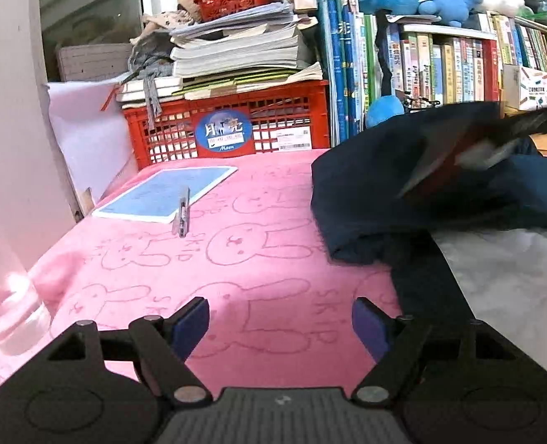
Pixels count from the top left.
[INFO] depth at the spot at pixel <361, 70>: 471 mm
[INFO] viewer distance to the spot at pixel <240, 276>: 250 mm
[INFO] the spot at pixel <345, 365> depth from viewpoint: 162 mm
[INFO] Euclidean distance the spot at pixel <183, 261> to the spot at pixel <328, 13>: 445 mm
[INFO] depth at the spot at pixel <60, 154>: 362 mm
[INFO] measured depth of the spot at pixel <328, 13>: 426 mm
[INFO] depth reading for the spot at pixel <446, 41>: 455 mm
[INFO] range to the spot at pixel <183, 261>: 279 mm
